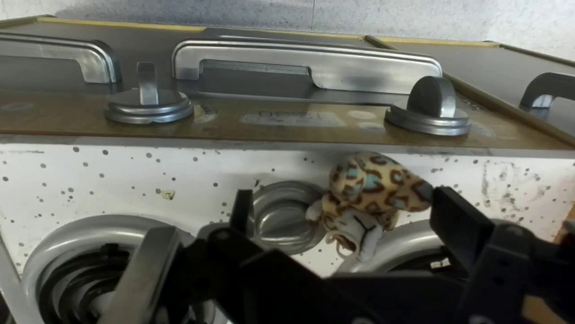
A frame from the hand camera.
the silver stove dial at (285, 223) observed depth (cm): 19.4
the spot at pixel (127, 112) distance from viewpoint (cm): 19.7
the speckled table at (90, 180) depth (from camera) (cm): 18.4
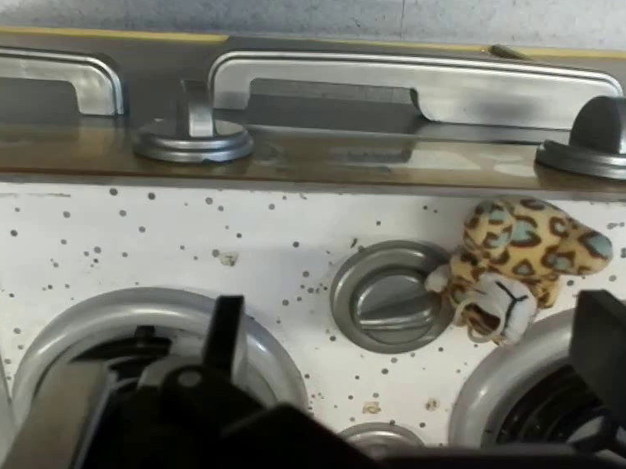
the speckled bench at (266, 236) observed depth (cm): 24.4
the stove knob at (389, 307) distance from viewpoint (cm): 25.2
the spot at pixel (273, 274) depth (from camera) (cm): 25.1
